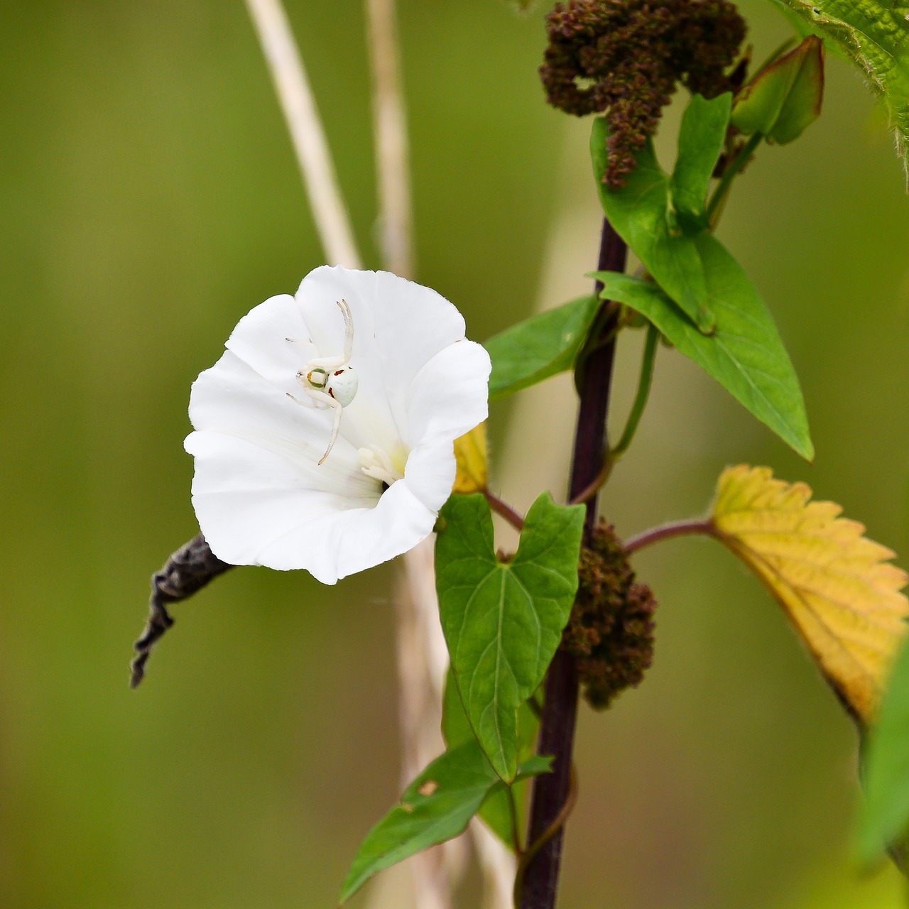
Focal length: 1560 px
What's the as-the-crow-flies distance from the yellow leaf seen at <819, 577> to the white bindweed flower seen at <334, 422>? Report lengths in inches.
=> Straight line: 3.0in.
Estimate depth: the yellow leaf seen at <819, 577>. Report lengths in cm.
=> Around 23.8cm.
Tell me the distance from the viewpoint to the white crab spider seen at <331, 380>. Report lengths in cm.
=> 22.8cm from the camera.
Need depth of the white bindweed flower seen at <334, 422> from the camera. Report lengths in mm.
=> It's about 238mm away.
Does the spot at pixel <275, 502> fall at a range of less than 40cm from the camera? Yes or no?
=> Yes.
